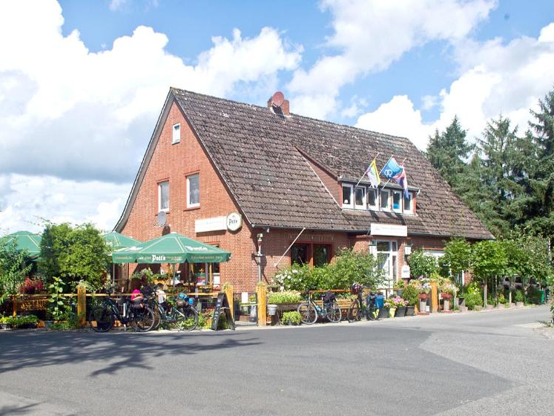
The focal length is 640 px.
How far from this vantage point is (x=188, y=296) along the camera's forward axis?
61.7 feet

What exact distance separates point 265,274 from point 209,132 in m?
6.73

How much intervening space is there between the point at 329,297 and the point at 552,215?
99.9 ft

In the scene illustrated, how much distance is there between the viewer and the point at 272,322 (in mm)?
20006

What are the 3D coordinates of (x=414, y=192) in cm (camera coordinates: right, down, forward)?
(647, -75, 3067)

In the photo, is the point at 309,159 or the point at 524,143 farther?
the point at 524,143

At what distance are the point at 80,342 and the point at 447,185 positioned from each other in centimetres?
2576

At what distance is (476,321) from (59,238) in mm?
13439

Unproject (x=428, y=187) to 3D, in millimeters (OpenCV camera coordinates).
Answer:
(7848, -1062, 33971)

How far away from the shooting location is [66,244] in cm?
1942

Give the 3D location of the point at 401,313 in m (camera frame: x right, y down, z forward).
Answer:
(4.50, 3.80, 23.60)

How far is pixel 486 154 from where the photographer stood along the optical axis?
54.6 metres

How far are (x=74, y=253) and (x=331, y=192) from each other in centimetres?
1198

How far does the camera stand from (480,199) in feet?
165

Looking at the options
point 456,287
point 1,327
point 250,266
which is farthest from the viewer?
point 456,287

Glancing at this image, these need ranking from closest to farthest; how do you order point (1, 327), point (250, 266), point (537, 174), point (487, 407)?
1. point (487, 407)
2. point (1, 327)
3. point (250, 266)
4. point (537, 174)

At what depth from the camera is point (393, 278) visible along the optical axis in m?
27.6

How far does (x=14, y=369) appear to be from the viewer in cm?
1063

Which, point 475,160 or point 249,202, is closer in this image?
point 249,202

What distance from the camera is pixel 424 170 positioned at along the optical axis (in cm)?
3558

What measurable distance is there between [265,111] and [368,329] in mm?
15725

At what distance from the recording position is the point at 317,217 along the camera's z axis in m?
25.3

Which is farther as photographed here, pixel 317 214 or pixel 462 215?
pixel 462 215
